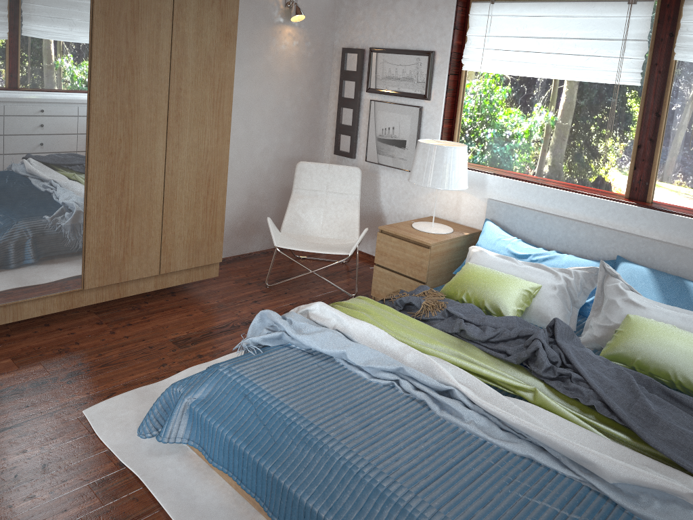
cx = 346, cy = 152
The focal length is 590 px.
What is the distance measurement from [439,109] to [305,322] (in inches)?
85.5

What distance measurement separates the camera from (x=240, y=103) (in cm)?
443

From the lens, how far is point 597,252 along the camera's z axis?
352 cm

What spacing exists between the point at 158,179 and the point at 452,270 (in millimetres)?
1946

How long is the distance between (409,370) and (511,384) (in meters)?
0.41

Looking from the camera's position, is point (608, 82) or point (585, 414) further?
point (608, 82)

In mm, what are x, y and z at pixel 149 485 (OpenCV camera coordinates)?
(-694, 1172, 2084)

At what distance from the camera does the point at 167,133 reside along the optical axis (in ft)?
11.1

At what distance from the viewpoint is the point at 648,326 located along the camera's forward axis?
2.69 meters

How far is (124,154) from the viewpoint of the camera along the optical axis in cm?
321

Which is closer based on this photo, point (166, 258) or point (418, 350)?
point (418, 350)

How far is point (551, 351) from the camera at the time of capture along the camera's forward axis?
2400mm

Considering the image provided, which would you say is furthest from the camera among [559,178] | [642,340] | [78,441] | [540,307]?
[559,178]

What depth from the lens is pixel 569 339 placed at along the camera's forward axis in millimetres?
2570

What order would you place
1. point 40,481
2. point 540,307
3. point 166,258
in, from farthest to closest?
point 166,258
point 540,307
point 40,481

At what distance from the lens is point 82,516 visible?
1.94 meters

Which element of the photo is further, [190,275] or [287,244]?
[287,244]

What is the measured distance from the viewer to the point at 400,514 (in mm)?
1702

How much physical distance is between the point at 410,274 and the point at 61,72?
231 cm

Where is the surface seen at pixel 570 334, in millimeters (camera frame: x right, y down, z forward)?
(976, 794, 2576)

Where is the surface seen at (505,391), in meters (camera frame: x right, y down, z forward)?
(0.64, 0.97, 2.40)

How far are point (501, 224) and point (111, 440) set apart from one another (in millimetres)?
2639

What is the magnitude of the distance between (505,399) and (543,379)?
22cm
